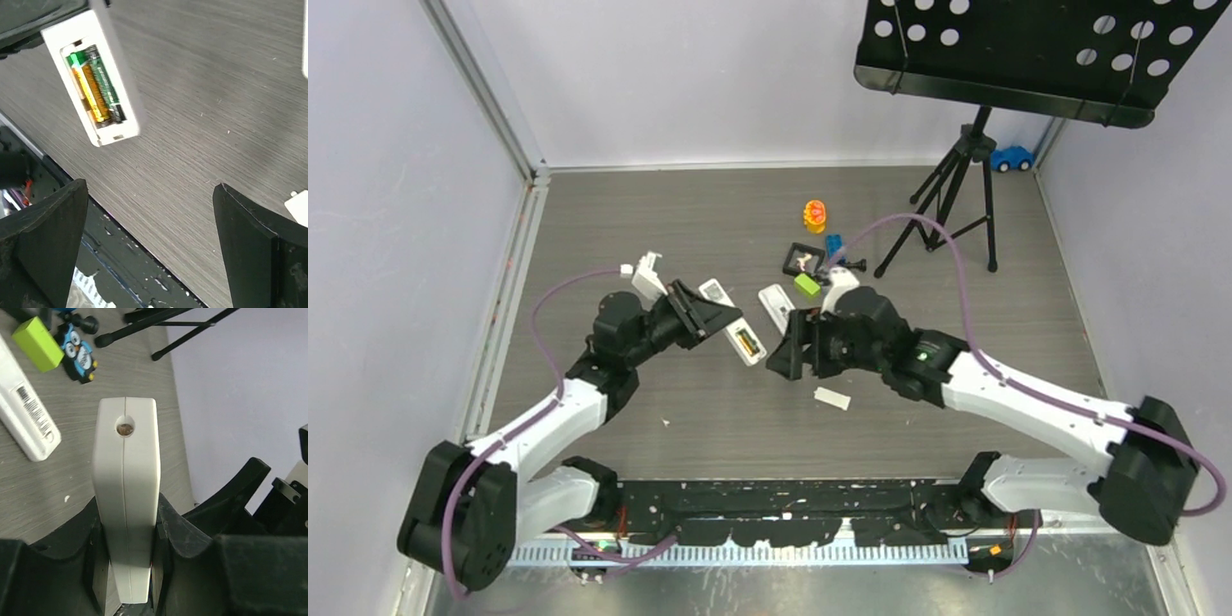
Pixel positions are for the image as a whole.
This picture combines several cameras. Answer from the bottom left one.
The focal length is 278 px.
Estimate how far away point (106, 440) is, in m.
0.085
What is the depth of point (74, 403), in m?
0.375
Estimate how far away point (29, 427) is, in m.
0.276
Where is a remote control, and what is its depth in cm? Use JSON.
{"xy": [126, 455], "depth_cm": 8.1}
